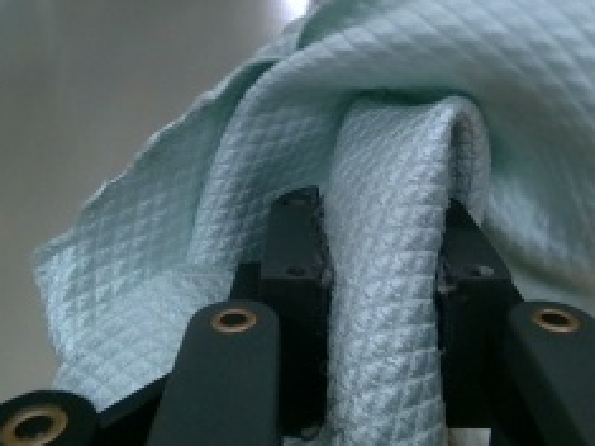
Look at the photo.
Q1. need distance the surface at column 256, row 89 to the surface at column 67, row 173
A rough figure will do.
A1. 7 inches

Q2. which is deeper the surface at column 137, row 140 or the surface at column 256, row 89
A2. The surface at column 137, row 140

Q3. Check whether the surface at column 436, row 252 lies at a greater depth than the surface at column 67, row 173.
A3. No

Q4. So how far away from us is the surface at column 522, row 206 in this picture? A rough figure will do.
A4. 4 inches

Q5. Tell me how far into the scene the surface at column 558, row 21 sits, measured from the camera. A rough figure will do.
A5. 3 inches

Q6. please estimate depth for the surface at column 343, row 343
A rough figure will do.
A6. 3 inches

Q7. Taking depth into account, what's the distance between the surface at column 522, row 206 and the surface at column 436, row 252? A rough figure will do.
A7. 1 inch

